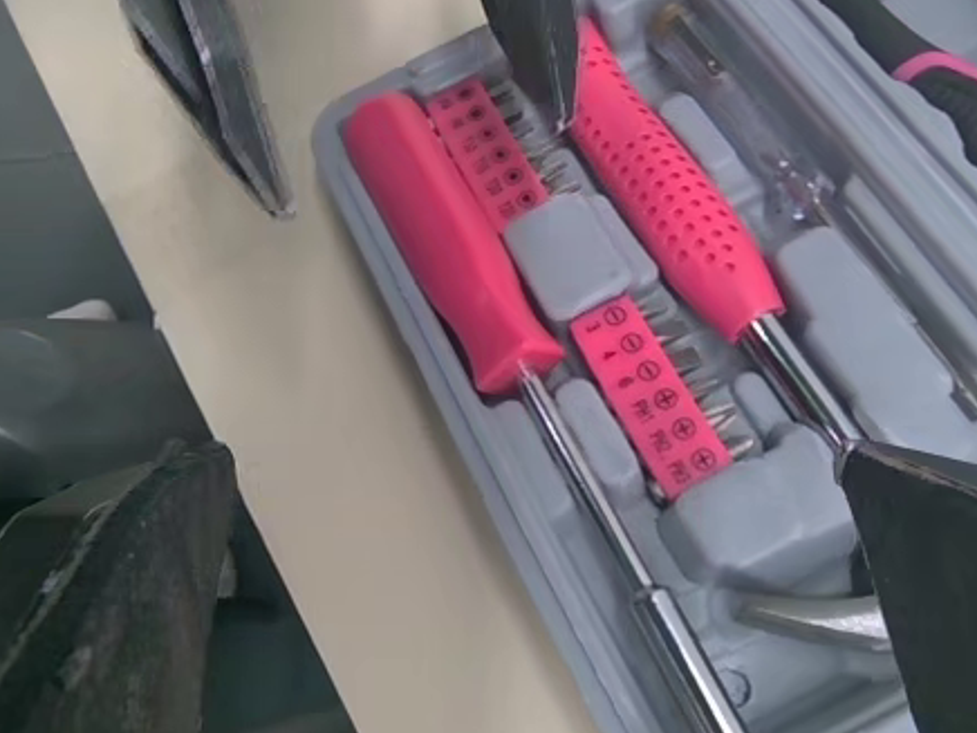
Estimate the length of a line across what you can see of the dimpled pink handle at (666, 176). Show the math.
Actual size ≈ 2.0 cm
Edges: (620, 208), (692, 159)
Apparent size = √((692 - 620)² + (208 - 159)²) = 87 px
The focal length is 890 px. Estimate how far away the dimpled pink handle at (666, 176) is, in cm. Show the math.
Depth = focal length × actual size / apparent size = 890 × 2.0 / 87 = 20.5 cm
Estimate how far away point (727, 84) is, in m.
0.225
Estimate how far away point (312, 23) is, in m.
0.273
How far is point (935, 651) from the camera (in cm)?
8.1
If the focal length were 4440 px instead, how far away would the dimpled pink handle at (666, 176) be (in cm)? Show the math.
Depth = focal length × actual size / apparent size = 4440 × 2.0 / 87 = 102.1 cm
